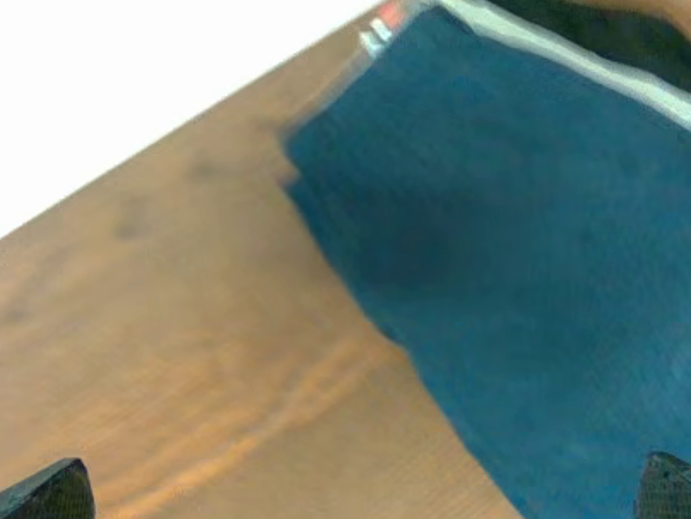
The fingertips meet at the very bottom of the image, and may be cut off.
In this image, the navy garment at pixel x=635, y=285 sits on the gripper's right.
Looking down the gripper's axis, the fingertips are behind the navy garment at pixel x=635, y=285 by 30.1cm.
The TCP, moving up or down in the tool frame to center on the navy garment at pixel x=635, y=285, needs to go 8.7cm down.
